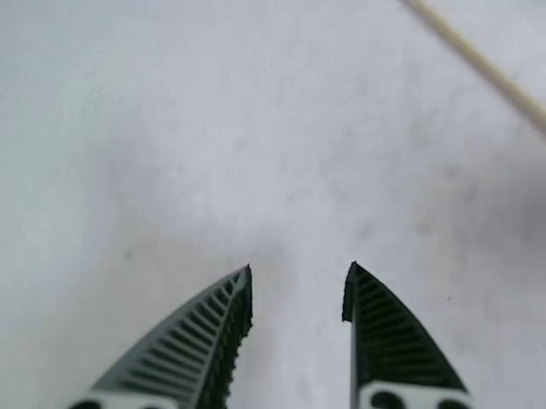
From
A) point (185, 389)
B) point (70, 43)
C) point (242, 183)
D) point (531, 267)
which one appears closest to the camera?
point (185, 389)

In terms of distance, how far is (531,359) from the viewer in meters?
0.148

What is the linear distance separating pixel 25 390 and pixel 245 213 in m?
0.133

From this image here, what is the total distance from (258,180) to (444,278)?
94 millimetres

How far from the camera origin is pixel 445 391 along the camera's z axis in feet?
0.274

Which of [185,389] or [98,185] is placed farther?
[98,185]

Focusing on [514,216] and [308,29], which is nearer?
[514,216]

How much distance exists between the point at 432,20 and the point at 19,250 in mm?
245

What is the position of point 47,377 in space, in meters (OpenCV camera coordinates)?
(-0.106, 0.081, 0.180)

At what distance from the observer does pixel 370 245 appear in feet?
0.562

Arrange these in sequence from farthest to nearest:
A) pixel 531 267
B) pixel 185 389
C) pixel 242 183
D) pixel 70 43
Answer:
pixel 70 43, pixel 242 183, pixel 531 267, pixel 185 389

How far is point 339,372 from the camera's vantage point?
0.523ft

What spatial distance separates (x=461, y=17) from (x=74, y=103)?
8.44 inches

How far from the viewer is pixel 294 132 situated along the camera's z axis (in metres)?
0.193

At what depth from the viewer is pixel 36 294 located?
0.193 metres

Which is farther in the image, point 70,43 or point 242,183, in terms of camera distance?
point 70,43

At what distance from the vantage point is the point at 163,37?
22.5 centimetres

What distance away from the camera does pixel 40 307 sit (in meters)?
0.191

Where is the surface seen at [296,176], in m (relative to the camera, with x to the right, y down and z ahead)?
(0.011, -0.013, 0.187)

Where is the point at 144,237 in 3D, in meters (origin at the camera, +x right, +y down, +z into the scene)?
(-0.064, 0.016, 0.192)

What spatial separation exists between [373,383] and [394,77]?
0.152m

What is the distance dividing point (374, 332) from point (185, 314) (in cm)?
5.0

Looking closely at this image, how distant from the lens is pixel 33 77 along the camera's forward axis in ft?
0.768
